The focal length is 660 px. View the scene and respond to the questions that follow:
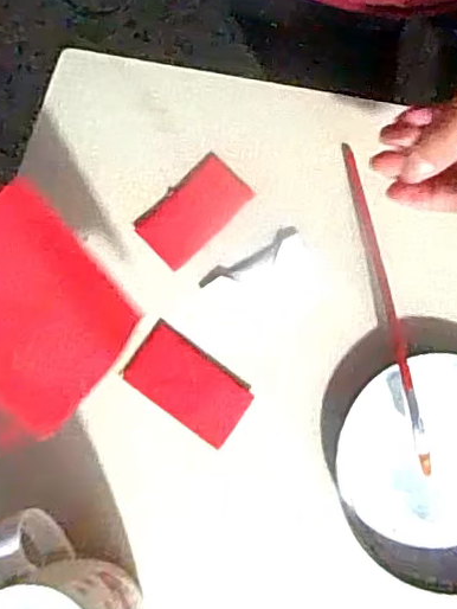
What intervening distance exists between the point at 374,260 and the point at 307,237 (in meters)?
0.047

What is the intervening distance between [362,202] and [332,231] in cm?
2.9

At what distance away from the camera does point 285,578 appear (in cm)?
42.3

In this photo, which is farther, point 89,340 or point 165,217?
point 165,217

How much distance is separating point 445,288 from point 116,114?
265 millimetres

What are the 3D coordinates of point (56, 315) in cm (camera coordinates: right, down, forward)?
(-9.3, 0.2, 39.3)

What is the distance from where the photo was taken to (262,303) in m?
0.443

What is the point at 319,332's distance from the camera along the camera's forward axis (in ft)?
1.423

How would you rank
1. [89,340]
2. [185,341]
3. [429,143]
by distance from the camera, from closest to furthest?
1. [429,143]
2. [89,340]
3. [185,341]

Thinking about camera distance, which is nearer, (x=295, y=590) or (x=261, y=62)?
(x=295, y=590)

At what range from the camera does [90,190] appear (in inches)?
18.81

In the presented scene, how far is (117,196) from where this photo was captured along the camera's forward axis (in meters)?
0.475

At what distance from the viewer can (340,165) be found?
1.445 feet

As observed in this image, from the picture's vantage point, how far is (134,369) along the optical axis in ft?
1.491

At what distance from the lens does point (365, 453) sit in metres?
0.417

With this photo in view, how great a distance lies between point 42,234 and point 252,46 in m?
0.215

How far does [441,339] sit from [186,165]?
0.686 ft

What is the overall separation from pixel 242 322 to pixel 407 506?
0.488ft

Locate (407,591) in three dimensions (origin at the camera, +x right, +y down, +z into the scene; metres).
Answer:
(0.103, 0.157, 0.397)

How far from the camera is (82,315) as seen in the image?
0.400m

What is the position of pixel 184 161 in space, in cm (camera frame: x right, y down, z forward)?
(-3.0, -10.2, 46.7)

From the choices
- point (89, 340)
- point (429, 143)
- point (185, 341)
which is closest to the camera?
point (429, 143)
